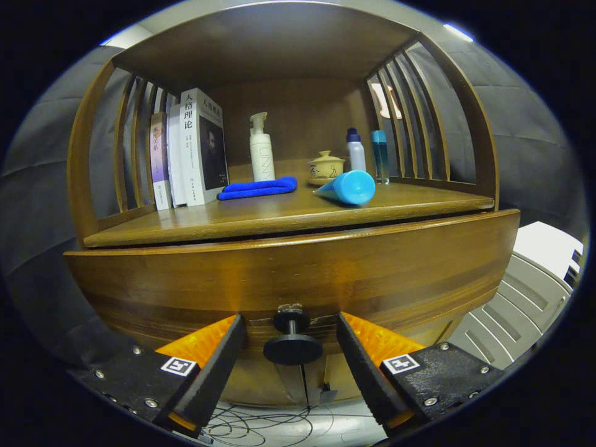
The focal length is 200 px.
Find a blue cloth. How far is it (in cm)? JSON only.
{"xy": [283, 185], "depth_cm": 33.3}
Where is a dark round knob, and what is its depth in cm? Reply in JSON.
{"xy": [294, 348], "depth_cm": 10.8}
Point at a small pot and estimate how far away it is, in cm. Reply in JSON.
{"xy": [327, 165], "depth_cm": 35.8}
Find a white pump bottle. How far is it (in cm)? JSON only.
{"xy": [258, 138], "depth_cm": 35.6}
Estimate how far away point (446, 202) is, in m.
0.15
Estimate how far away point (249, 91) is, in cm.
40.1
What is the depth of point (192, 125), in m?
0.28
